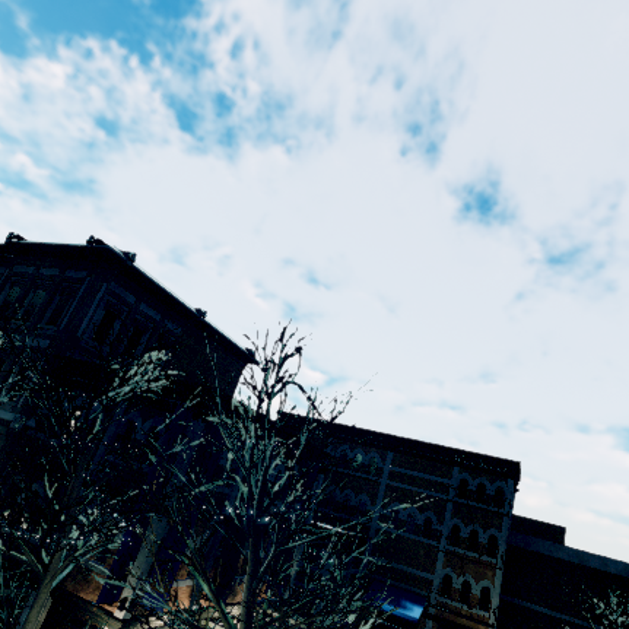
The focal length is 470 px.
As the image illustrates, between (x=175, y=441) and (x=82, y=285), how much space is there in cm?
866

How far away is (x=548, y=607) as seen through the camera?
77.9ft

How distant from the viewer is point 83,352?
18578 mm

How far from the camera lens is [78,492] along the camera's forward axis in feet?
35.6

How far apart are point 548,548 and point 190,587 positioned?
1991 centimetres

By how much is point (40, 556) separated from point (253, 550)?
5.38 metres

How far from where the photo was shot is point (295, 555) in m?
21.0

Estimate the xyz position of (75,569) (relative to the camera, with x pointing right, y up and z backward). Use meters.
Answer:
(-6.74, -7.28, -13.69)

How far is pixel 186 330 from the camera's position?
2332cm

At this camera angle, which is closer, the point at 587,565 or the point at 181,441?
the point at 181,441

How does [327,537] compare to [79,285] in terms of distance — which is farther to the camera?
[327,537]

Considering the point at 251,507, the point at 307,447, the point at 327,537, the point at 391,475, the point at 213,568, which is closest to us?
the point at 251,507

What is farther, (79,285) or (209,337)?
(209,337)

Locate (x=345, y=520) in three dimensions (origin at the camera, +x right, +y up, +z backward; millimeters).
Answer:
(1889, -12271, -27478)

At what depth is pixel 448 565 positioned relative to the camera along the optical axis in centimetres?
2431

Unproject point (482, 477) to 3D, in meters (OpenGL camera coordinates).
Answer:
(9.50, -9.27, -25.57)

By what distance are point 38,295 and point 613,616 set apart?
26.8 meters

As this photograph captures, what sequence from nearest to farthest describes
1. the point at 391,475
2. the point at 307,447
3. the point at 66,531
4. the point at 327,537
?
the point at 66,531 → the point at 307,447 → the point at 327,537 → the point at 391,475

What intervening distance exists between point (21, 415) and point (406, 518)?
19.8 metres

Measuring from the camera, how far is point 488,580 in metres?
23.3

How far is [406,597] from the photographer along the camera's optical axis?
943 inches

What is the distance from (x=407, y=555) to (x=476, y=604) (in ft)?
13.4

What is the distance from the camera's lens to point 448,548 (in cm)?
2462
